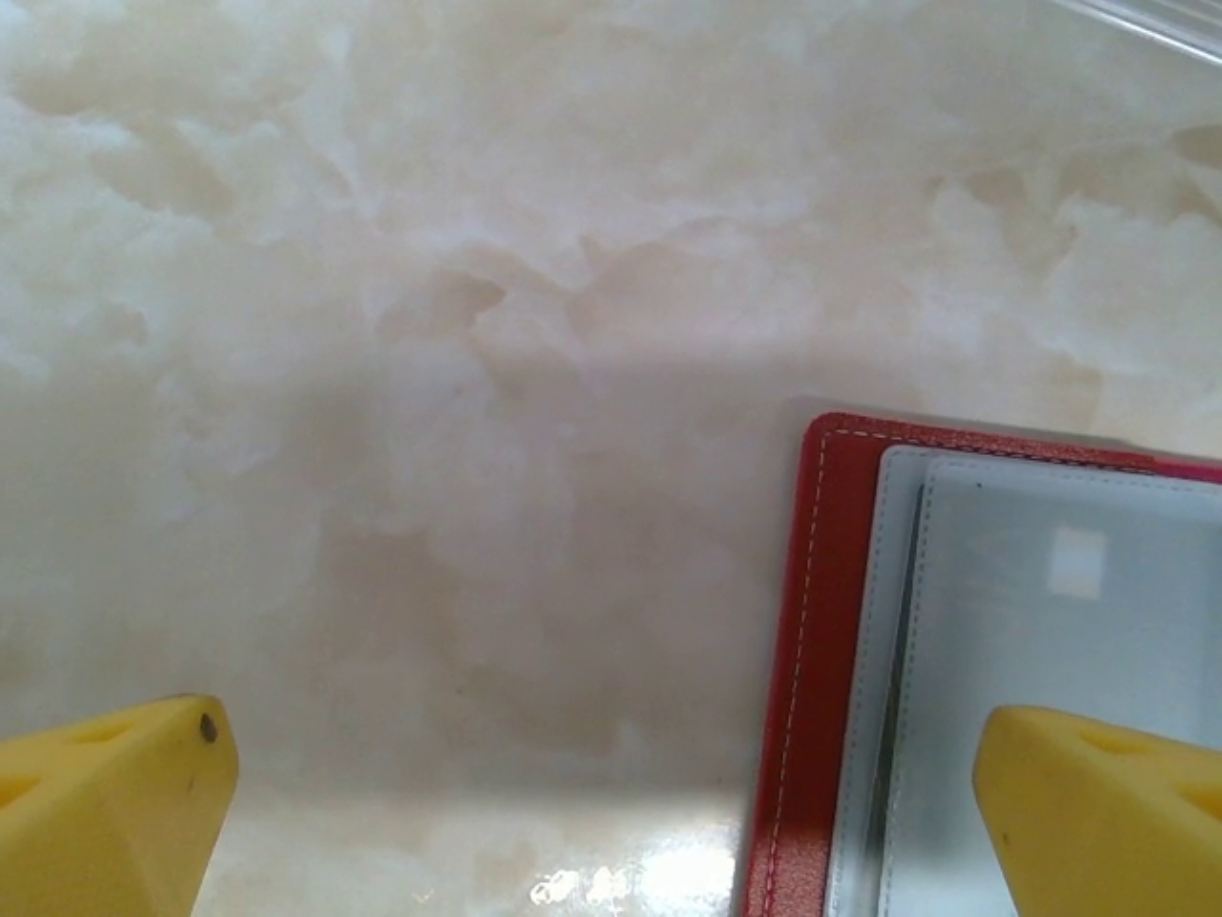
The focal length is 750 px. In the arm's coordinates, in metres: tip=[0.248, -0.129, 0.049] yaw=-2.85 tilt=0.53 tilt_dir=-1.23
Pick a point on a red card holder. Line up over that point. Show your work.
Red card holder: pixel (846, 444)
Going straight down, the gripper lands at: (609, 676)
Offset right in the picture ≈ 0.041 m
Offset up in the picture ≈ 0.041 m
Picture right, in the arm's axes = (cos(yaw), sin(yaw)) = (cos(-2.85), sin(-2.85)) = (-0.958, -0.287)
Picture up, in the arm's axes = (-sin(yaw), cos(yaw)) = (0.287, -0.958)
Move = offset right · picture right + offset up · picture up = 0.041 · (-0.958, -0.287) + 0.041 · (0.287, -0.958) = (-0.028, -0.051) m
Target = tip + move = (0.248, -0.129) + (-0.028, -0.051) = (0.220, -0.180) m
Distance to move = √((-0.028)² + (-0.051)²) = 0.058 m
Lined up already (within 0.02 m)? 0.058 ≥ 0.02, so no
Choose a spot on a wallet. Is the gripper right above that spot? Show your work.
Wallet: pixel (974, 572)
Going straight down, the gripper lands at: (609, 676)
Offset right in the picture ≈ 0.062 m
Offset up in the picture ≈ 0.019 m
Picture right, in the arm's axes = (cos(yaw), sin(yaw)) = (cos(-2.85), sin(-2.85)) = (-0.958, -0.287)
Picture up, in the arm's axes = (-sin(yaw), cos(yaw)) = (0.287, -0.958)
Move = offset right · picture right + offset up · picture up = 0.062 · (-0.958, -0.287) + 0.019 · (0.287, -0.958) = (-0.054, -0.036) m
Target = tip + move = (0.248, -0.129) + (-0.054, -0.036) = (0.194, -0.165) m
Distance to move = √((-0.054)² + (-0.036)²) = 0.065 m
Lined up (within 0.02 m)? 0.065 ≥ 0.02, so no
